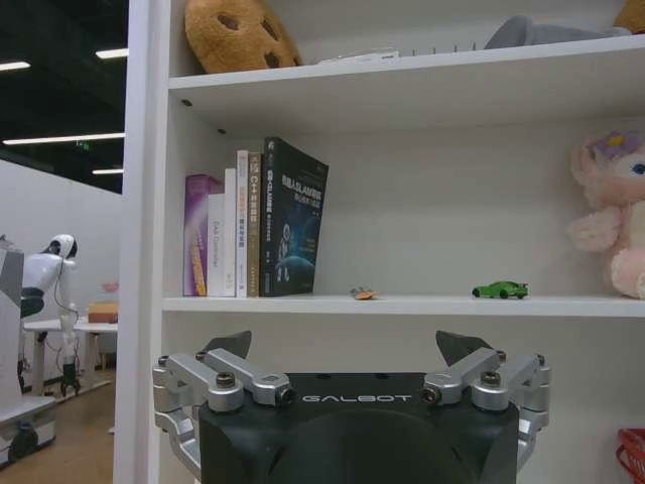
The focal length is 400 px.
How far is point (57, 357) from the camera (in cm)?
357.5
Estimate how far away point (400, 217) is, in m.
0.777
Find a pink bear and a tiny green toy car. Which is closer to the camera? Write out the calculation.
Pink bear: pixel (608, 165), depth ≈ 63.6 cm
Tiny green toy car: pixel (505, 289), depth ≈ 55.8 cm
Comparison: 55.8 < 63.6
Closer to the camera: tiny green toy car
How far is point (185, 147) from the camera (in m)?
0.674
